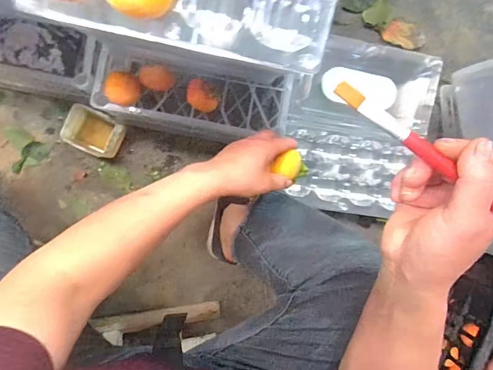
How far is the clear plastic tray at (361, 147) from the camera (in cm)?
65.6
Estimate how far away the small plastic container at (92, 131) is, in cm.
70.8
